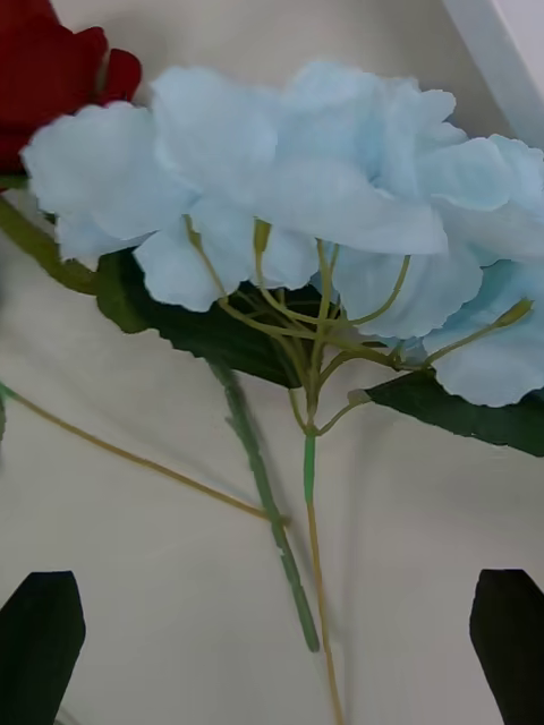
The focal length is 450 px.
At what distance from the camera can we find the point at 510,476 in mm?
165

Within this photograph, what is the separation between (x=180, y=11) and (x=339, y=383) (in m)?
0.165

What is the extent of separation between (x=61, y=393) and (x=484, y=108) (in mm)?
236

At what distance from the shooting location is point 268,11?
0.167 meters

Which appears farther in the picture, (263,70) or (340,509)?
(340,509)

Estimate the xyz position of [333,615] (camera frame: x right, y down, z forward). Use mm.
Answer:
(32, 118, 208)

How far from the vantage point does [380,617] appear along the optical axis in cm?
19.8

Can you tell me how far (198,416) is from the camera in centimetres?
21.5

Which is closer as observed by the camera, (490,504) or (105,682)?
(490,504)

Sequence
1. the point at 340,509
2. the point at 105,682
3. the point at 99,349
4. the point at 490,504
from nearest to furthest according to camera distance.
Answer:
the point at 490,504
the point at 340,509
the point at 99,349
the point at 105,682

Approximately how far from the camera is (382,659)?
0.202 metres

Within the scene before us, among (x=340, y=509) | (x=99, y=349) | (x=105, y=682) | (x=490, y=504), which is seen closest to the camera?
(x=490, y=504)

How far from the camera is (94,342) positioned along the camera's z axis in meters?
0.232

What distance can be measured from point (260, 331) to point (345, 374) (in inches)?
1.69

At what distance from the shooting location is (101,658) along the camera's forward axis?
0.282m

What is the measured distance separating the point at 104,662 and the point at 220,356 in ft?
0.797

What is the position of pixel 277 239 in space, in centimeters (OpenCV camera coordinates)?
(0.3, -3.3, 11.8)

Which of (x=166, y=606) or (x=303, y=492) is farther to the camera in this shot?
(x=166, y=606)

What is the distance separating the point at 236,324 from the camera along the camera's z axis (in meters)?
0.162

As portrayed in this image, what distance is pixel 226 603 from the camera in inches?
9.13

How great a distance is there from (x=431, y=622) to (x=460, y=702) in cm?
3.9

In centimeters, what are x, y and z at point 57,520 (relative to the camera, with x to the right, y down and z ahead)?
(-12.8, 9.6, 27.2)

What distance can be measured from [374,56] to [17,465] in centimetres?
28.5
